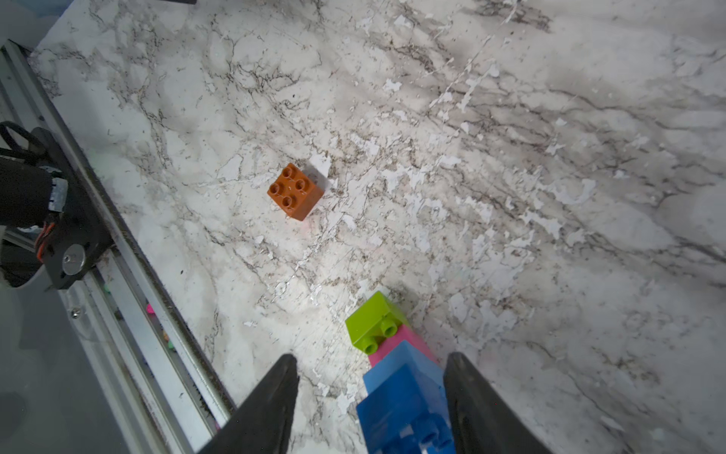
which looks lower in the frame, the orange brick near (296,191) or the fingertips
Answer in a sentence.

In the frame, the fingertips appear lower than the orange brick near (296,191).

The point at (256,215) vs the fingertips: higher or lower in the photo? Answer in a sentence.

The point at (256,215) is higher in the photo.

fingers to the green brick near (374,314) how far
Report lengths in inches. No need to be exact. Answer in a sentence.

The straight-line distance between the gripper tips and the green brick near (374,314) is 3 inches.

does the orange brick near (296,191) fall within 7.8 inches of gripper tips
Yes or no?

yes

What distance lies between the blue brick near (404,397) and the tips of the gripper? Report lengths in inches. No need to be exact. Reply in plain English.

Distance from the fingertips to the blue brick near (404,397): 1 inch.

